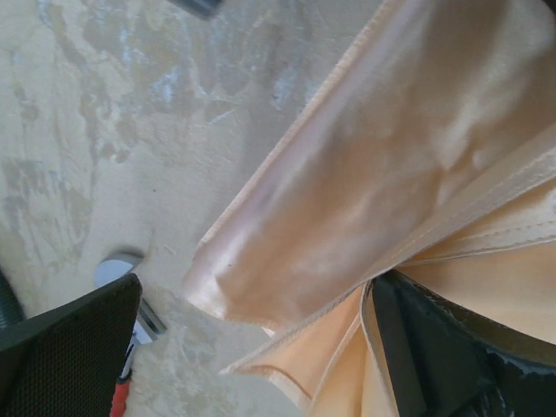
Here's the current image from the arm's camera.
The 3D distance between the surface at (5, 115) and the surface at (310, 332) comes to 0.28 metres.
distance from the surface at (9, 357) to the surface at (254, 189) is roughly 0.13 metres
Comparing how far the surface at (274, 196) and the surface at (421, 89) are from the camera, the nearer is the surface at (421, 89).
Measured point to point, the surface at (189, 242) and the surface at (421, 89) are 0.16 metres apart.
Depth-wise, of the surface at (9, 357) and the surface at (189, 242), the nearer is the surface at (9, 357).
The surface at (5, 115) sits 0.29 metres from the camera.
